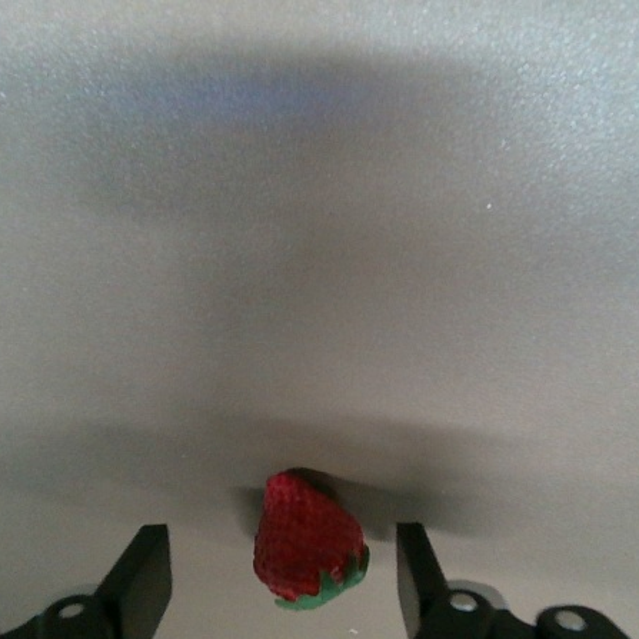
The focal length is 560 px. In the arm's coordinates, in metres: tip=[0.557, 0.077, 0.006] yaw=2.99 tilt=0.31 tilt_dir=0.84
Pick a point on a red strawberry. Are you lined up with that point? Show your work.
Red strawberry: pixel (310, 556)
Where the gripper would land: (283, 546)
Error right in the image ≈ 0.010 m
Error up in the image ≈ 0.007 m
Image right, in the arm's axes = (cos(yaw), sin(yaw)) = (cos(2.99), sin(2.99)) = (-0.989, 0.151)
Image up, in the arm's axes = (-sin(yaw), cos(yaw)) = (-0.151, -0.989)
Move = error right * image right + error up * image up = 0.010 * (-0.989, 0.151) + 0.007 * (-0.151, -0.989) = (-0.011, -0.005) m
Goal = tip + move = (0.557, 0.077) + (-0.011, -0.005) = (0.546, 0.072) m
Length of the move = sqrt((-0.011)^2 + (-0.005)^2) = 0.012 m
Lined up (within 0.02 m)? 0.012 < 0.02, so yes
